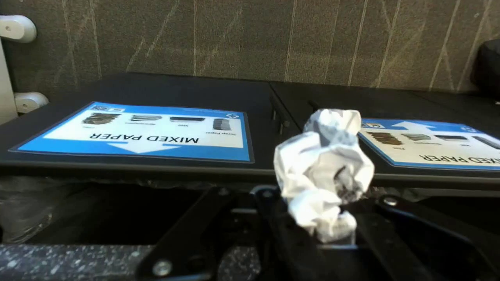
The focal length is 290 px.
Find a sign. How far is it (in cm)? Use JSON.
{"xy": [110, 129], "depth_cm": 42.1}
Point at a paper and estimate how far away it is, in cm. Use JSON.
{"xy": [323, 167], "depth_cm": 11.7}
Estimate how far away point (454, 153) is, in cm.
44.8
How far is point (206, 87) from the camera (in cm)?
72.8
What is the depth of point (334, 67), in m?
0.966
